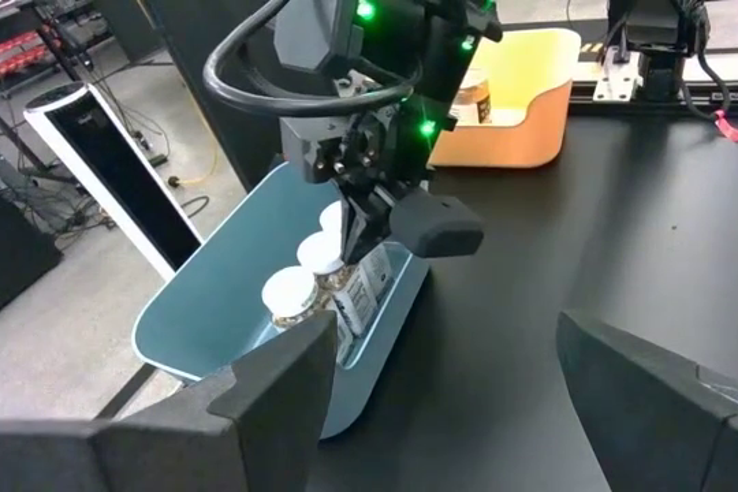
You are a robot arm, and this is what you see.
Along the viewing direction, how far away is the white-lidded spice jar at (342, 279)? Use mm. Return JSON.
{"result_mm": 400}
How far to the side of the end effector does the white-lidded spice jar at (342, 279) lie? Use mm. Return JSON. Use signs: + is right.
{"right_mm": -71}
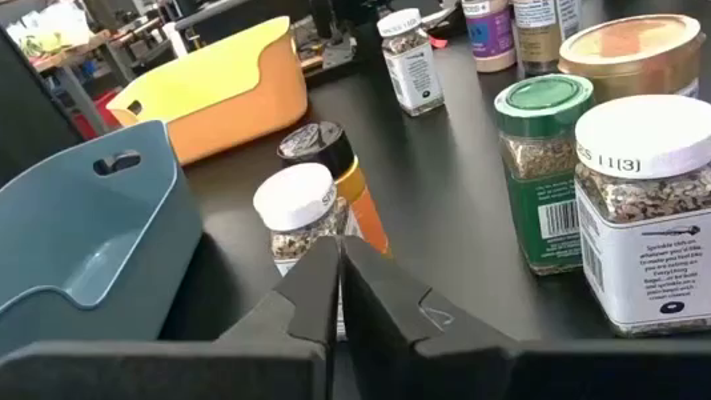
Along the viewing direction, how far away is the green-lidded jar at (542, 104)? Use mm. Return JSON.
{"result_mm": 206}
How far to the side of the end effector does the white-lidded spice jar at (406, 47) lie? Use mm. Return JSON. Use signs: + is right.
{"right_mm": 101}
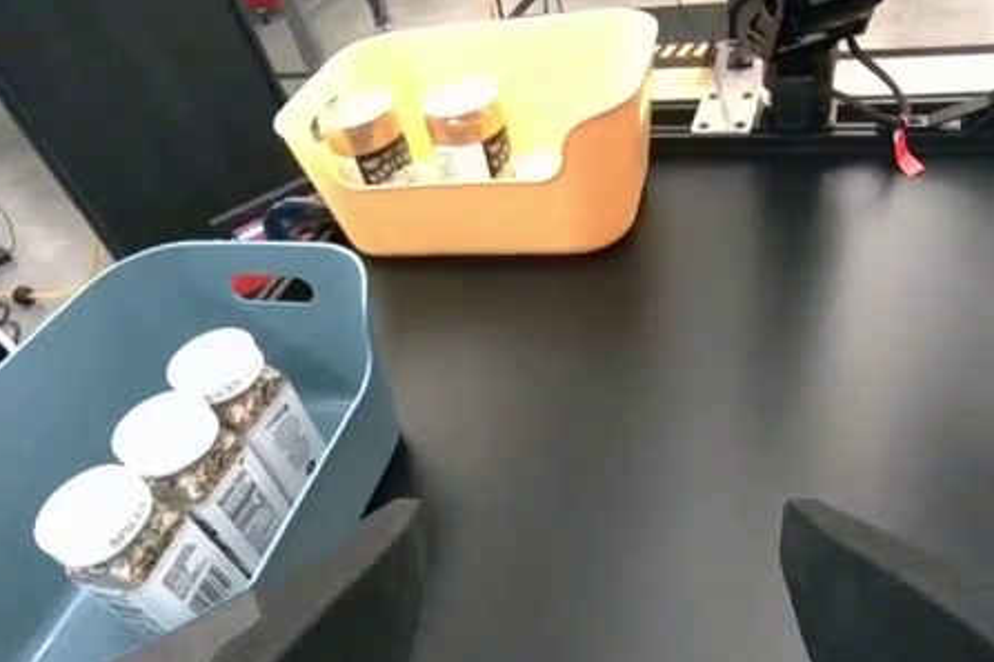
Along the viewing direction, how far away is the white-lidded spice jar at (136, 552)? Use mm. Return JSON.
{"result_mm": 316}
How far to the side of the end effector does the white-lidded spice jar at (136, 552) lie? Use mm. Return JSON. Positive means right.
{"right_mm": -189}
